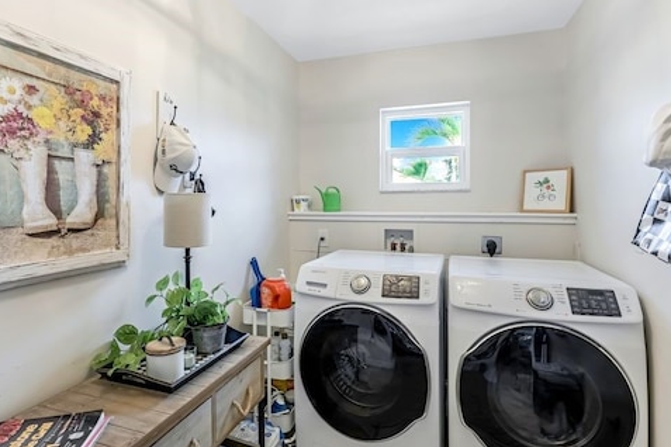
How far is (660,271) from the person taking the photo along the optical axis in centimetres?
130

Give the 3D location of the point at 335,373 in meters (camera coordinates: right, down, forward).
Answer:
(0.00, 0.70, 1.74)

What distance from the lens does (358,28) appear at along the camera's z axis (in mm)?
2161

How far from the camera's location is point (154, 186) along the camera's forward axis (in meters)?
1.37

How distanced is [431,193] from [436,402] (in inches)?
53.1

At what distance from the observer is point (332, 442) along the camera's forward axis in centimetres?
177

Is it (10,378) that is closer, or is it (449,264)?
(10,378)

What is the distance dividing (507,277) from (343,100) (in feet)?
5.60

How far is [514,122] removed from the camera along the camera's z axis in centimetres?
232

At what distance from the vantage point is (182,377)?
1086 mm

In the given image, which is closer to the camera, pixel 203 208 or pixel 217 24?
pixel 203 208

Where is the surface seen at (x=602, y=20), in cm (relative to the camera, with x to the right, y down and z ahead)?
(128, -98, 167)

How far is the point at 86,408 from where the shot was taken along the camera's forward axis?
99cm

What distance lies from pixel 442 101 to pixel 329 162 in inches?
35.8

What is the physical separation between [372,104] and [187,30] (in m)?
1.41

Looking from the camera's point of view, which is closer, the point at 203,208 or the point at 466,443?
the point at 203,208

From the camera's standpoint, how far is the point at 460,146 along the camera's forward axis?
97.9 inches

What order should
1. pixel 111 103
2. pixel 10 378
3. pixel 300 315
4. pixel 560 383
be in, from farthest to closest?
pixel 300 315
pixel 560 383
pixel 111 103
pixel 10 378

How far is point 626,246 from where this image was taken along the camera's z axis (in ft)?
5.04

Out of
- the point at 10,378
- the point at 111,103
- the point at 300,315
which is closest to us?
the point at 10,378

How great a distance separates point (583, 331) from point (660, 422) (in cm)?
40

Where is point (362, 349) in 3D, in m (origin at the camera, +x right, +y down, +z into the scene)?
(0.12, 0.57, 1.69)

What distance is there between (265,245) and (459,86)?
1685mm
